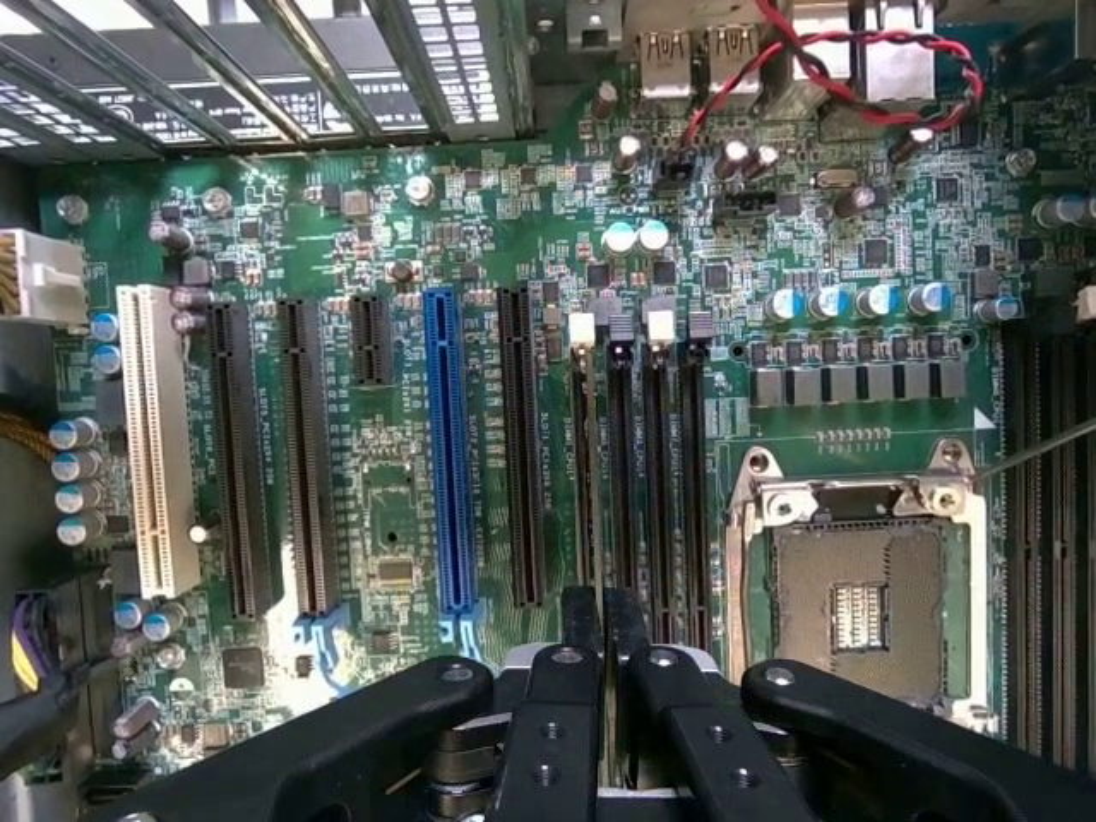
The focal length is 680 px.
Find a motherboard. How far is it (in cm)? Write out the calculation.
Location: (405, 393)
Edge pixels: (72, 436), (1003, 394)
Apparent span = √((1003 − 72)² + (436 − 394)²) = 932 px
Actual span ≈ 26.9 cm
Depth = focal length × actual span / apparent span = 680 × 26.9 / 932 = 19.6 cm
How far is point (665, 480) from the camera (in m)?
0.194
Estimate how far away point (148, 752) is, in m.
0.203
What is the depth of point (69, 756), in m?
0.179
